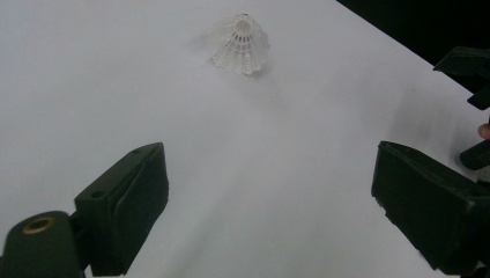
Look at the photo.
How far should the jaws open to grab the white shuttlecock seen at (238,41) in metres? 0.06 metres
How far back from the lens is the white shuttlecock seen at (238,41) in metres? 0.30 metres
